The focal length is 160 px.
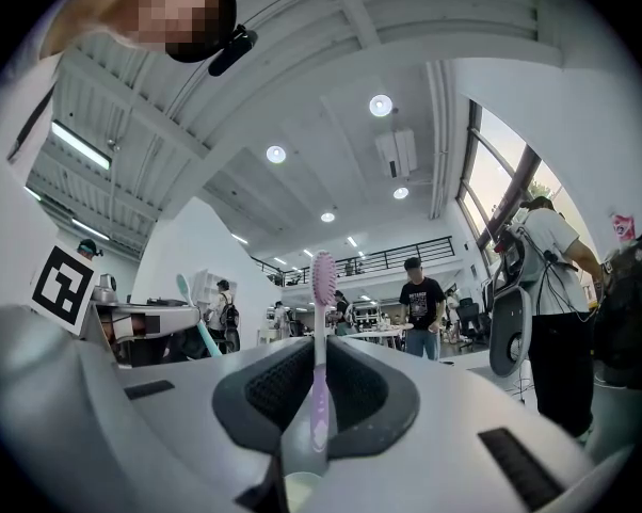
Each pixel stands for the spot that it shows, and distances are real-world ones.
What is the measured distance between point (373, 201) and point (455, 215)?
3.098 meters

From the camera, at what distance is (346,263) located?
21.173 feet

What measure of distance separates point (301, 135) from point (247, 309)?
16.764 ft

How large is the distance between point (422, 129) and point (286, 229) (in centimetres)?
692.8

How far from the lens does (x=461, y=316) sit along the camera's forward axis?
266.2cm

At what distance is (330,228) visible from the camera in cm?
696.9

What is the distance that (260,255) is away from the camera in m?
8.340

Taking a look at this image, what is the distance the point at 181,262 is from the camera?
2663 mm

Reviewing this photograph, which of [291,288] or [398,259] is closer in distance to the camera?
[398,259]

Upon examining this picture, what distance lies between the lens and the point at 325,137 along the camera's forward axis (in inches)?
160.25

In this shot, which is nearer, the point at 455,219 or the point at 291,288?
the point at 455,219

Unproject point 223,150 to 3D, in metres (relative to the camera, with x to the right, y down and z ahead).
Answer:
(-0.953, -1.033, 1.270)

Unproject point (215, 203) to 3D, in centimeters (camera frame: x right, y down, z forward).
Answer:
(-434.9, -221.3, 582.0)

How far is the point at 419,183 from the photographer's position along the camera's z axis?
482.5 cm

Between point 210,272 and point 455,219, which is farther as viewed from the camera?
point 455,219

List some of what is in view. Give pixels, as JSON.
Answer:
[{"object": "teal toothbrush", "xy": [209, 340]}, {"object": "pink toothbrush", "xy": [321, 334]}]

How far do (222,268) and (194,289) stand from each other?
85.6cm

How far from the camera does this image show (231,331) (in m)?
2.373
